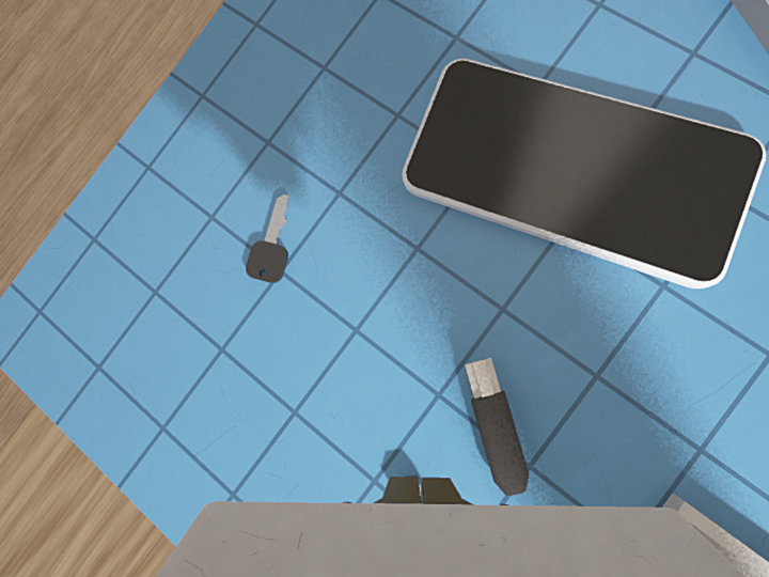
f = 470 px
To grasp the key @ (270, 248), the jaws have to slide left.
For alignment with the plug @ (497, 429), the direction of travel is right.
Distance from the claw tips to the phone @ (586, 171) is estimated at 15 cm.
The alignment correction needed for pixel (490, 351) in the gripper's own frame is 4 cm right and 3 cm up.
Relative to my fingers, pixel (263, 282) is on my left.
In the plane perpendicular to the gripper's axis, the tool must move to align with pixel (36, 541) by 19 cm left and 7 cm down.
Relative to the camera, the plug @ (497, 429) sits at a depth of 20 cm.
